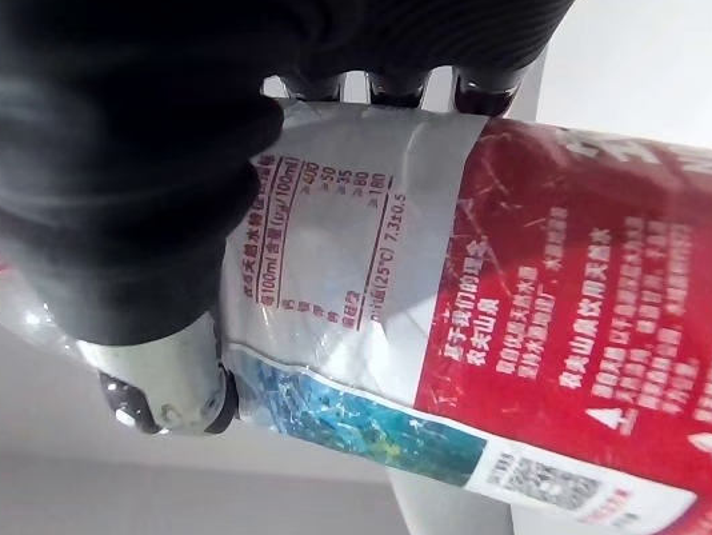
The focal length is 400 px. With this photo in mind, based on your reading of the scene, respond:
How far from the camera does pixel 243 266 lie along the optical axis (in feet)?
0.260

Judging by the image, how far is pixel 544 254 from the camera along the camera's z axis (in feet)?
0.237

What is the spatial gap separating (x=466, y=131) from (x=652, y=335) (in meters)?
0.050

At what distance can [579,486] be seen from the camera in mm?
75

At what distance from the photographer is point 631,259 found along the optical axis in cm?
7.0

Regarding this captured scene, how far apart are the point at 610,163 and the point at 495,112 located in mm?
40

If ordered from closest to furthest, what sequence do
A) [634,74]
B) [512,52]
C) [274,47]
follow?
[274,47] → [512,52] → [634,74]

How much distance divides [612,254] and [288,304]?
0.189 ft

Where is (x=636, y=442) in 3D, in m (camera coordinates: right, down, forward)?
(0.046, 0.028, 0.069)

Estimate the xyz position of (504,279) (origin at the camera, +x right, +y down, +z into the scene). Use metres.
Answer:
(0.026, 0.002, 0.072)

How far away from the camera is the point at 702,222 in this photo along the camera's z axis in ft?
0.239

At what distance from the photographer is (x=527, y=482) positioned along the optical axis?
79mm

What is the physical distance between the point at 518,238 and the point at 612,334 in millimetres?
21

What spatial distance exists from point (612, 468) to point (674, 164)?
0.189ft

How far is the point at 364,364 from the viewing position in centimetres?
7.6

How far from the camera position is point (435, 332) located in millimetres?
73

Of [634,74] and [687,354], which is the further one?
[634,74]

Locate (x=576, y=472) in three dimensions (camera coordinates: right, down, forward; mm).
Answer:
(38, 36, 73)

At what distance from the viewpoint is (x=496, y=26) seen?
0.063 metres

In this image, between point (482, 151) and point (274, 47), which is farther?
point (482, 151)

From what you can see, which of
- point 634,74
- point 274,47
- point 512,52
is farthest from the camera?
point 634,74
